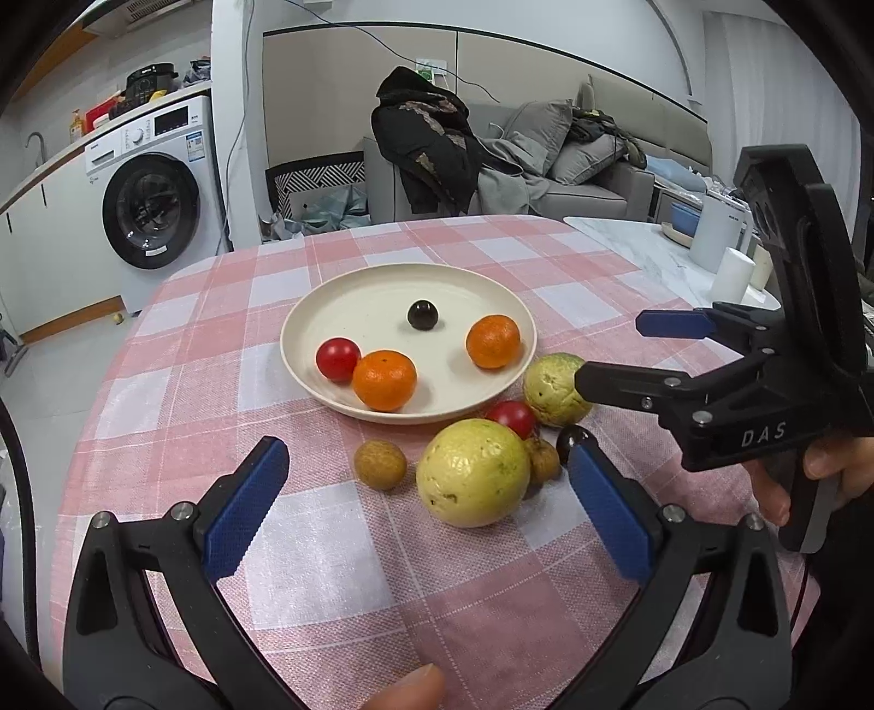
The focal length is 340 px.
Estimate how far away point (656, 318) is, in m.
0.192
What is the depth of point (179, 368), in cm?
24.0
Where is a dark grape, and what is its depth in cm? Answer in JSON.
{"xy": [422, 314], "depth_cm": 27.3}
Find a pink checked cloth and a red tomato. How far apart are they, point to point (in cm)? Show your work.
Pink checked cloth: at (219, 437), depth ≈ 19.0 cm
Red tomato: at (337, 358), depth ≈ 21.7 cm
Gap across the image ≈ 9.8 cm
Depth gap = 21.7 - 19.0 = 2.7 cm
Total distance = √(gap across the image² + depth gap²) = √(9.8² + 2.7²) = 10.2 cm
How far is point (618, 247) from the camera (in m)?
0.744
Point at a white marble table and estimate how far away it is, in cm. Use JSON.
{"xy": [645, 252], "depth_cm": 74.1}
